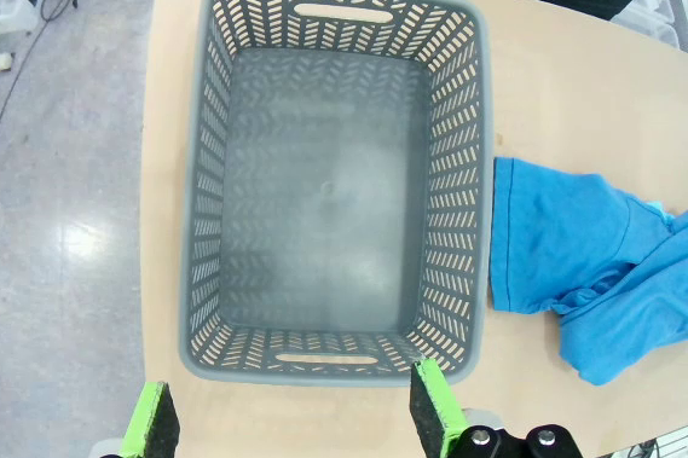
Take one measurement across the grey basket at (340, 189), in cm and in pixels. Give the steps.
Actual span ≈ 21.9 cm
Opposite edges: (188, 174), (490, 191)
Span in pixels = √((490 − 188)² + (191 − 174)²) = 302 px
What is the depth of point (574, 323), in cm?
39.5
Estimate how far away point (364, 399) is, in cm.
43.9
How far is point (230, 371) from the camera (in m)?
0.304
